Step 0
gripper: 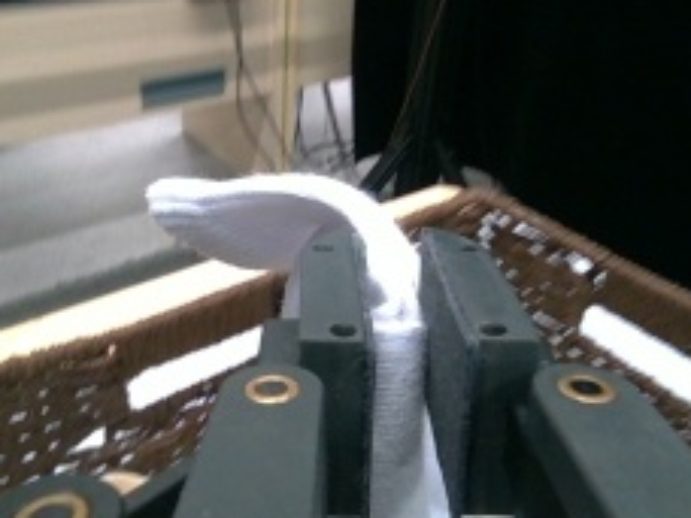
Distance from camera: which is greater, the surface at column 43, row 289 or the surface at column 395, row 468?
The surface at column 43, row 289
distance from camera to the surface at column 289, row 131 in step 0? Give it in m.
1.76 m
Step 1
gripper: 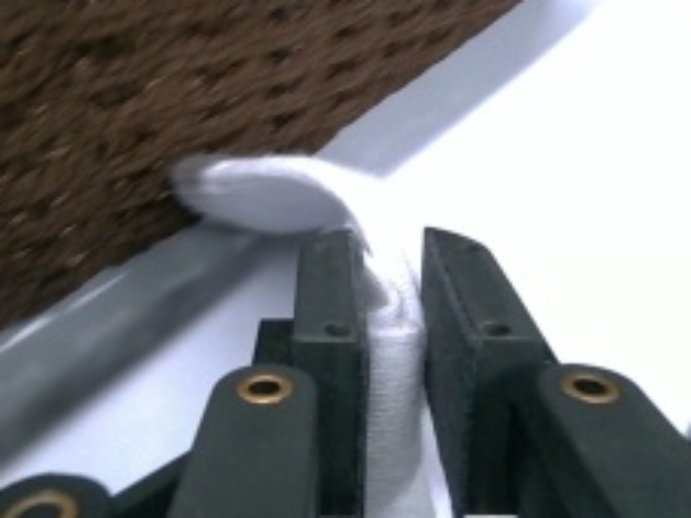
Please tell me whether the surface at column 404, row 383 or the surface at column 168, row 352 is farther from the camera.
The surface at column 168, row 352
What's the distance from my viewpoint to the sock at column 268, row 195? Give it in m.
0.16 m
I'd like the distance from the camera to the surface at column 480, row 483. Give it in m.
0.08 m
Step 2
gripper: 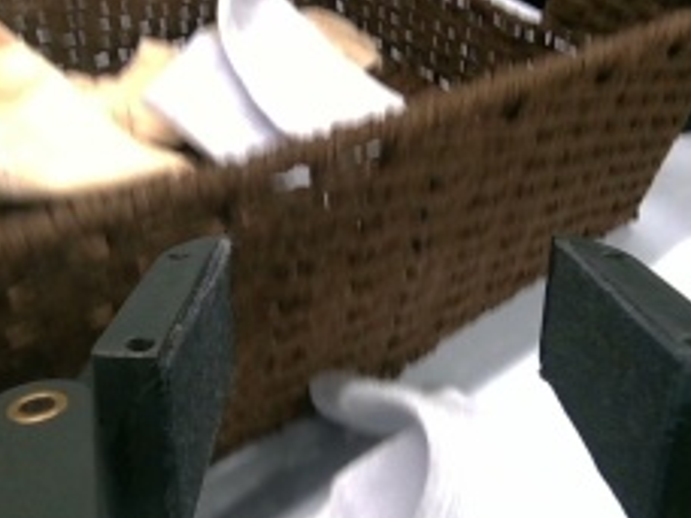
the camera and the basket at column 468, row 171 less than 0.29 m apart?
Yes
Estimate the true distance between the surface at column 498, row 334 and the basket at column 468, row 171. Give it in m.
0.10 m
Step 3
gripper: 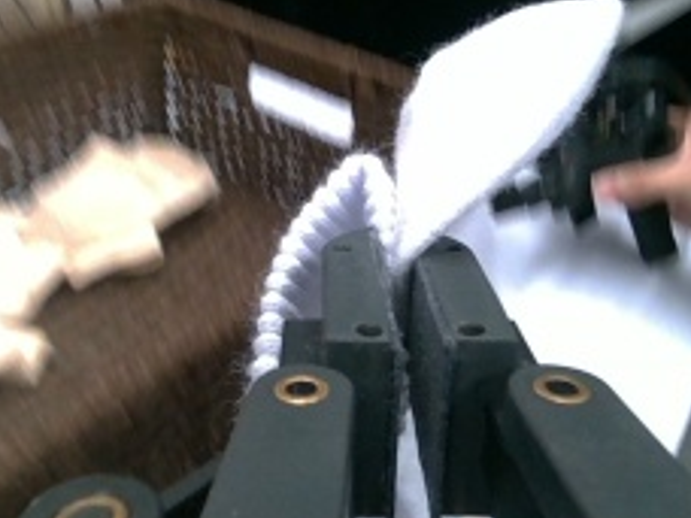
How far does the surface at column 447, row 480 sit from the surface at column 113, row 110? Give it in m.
0.41 m
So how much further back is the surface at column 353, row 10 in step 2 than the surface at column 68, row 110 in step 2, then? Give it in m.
0.16 m
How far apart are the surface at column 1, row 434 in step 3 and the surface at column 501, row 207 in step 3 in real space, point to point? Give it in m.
0.30 m
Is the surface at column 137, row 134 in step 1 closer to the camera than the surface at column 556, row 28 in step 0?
Yes
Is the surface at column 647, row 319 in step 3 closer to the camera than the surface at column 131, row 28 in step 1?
No
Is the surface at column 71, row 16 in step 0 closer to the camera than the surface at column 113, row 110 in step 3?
No
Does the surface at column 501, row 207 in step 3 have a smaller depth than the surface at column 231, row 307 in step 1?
No
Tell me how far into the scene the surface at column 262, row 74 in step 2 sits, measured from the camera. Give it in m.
0.33 m
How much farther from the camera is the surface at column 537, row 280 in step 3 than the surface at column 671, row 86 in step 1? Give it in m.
0.16 m
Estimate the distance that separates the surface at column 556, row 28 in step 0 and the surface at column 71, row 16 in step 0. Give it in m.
1.00 m
